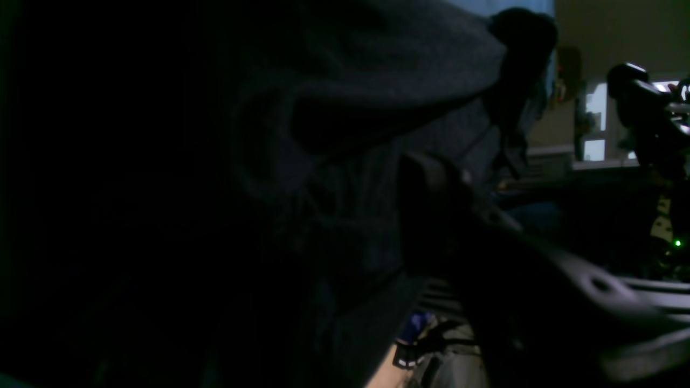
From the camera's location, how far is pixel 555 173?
843mm
